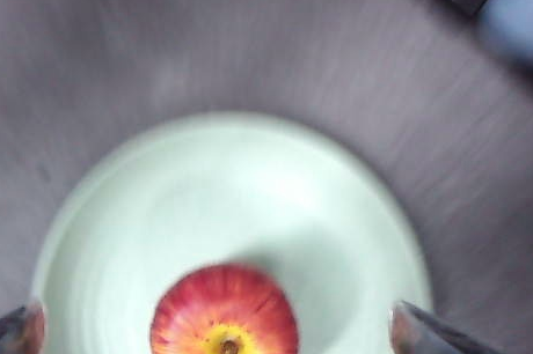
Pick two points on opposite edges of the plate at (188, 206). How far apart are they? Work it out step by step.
Real span: about 19.5 cm
Edge pixels: (41, 303), (431, 303)
Span in the image = 431 - 41 = 390 px
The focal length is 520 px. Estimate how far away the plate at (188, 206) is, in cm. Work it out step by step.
Depth = focal length * real span / span in the image = 520 * 19.5 / 390 = 26.0 cm
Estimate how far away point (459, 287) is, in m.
0.280
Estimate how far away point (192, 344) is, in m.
0.215
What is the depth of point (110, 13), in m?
0.311
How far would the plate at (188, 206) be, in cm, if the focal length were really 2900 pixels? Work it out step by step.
Depth = focal length * real span / span in the image = 2900 * 19.5 / 390 = 145.0 cm
